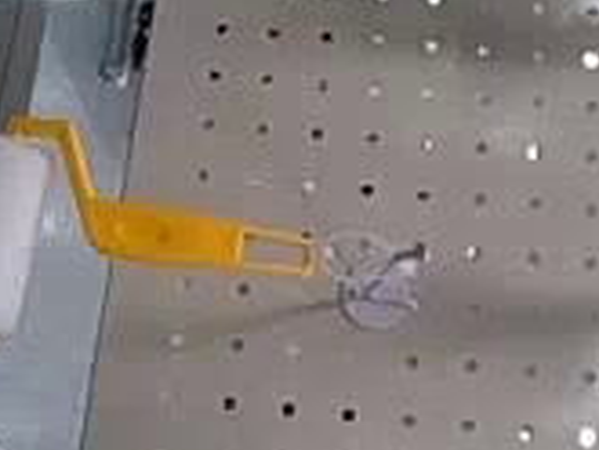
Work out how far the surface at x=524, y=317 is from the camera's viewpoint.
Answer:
0.390 metres
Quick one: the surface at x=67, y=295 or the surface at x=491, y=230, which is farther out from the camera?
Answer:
the surface at x=67, y=295
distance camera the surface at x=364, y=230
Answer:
0.405 metres
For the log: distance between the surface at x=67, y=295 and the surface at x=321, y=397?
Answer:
0.938 metres
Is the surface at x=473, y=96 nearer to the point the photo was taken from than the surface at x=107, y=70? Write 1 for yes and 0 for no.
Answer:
1
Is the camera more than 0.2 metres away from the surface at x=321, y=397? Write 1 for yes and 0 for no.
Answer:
1
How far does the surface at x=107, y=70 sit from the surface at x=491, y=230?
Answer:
1.510 metres
